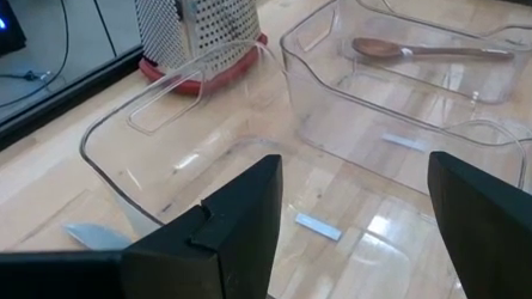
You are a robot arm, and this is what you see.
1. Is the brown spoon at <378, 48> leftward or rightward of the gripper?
right
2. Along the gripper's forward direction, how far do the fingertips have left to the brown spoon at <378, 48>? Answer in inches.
17
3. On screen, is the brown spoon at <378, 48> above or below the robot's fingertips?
above
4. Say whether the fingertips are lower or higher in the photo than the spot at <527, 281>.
higher
